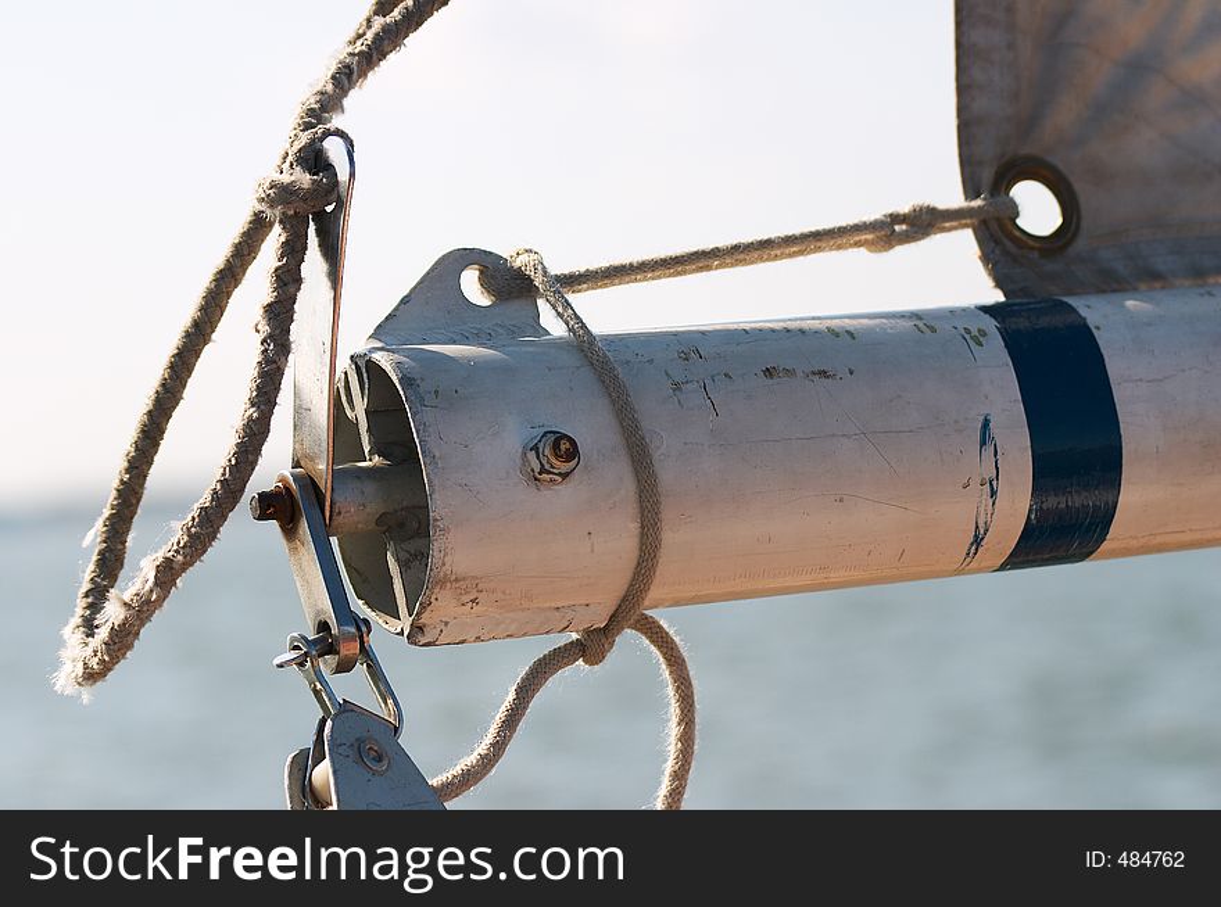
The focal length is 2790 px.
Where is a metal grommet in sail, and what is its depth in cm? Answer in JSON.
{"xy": [1052, 185], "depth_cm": 106.0}
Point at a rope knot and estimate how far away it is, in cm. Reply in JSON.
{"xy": [301, 176], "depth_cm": 85.5}
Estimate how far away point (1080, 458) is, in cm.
91.8
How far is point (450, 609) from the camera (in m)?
0.837
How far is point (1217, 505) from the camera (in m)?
0.946
